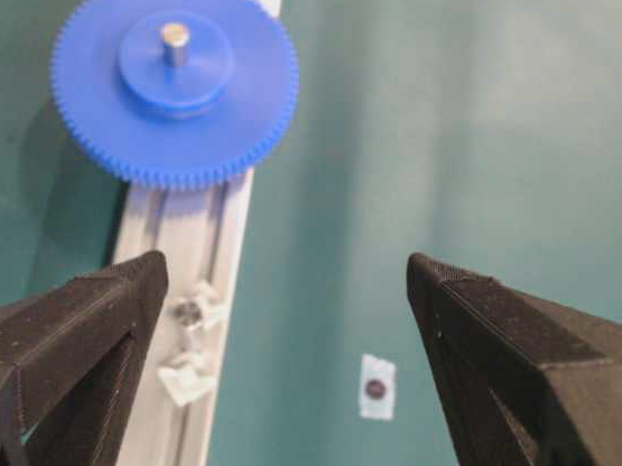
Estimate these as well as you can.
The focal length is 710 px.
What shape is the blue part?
It's a round disc with small teeth around its rim and a smaller raised round hub in the middle.
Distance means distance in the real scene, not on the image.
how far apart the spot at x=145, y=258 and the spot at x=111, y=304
About 0.029 metres.
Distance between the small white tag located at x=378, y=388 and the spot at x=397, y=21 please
About 0.227 metres.
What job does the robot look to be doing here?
It looks like a mechanical assembly task, with parts being fitted onto or taken off a metal rail.
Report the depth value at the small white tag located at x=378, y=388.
About 0.354 metres.
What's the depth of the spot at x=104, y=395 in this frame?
About 0.134 metres.
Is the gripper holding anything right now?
No, the jaws are open with nothing between them.
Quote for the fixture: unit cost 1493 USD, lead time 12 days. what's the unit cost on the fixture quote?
1493 USD
